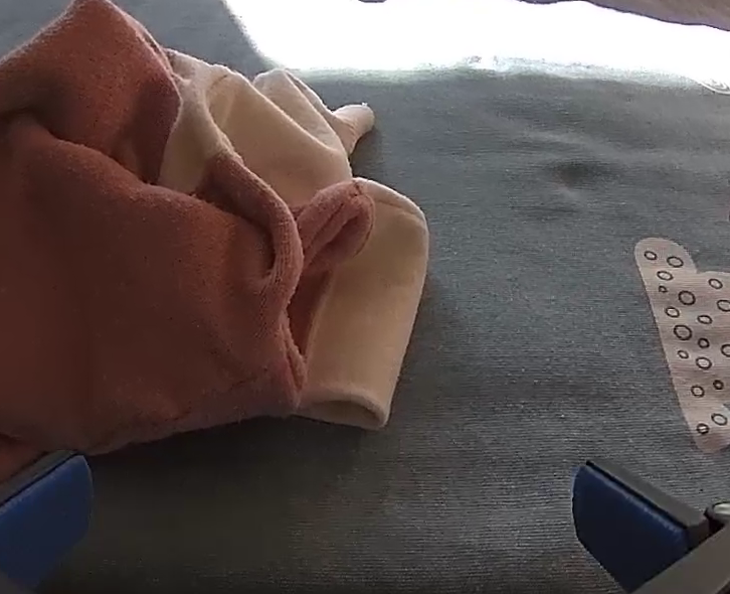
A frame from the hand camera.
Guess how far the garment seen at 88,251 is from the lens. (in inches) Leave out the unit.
10.3
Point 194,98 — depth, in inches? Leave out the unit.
11.1
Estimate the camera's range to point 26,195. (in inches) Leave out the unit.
10.5
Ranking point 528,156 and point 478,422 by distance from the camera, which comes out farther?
point 528,156
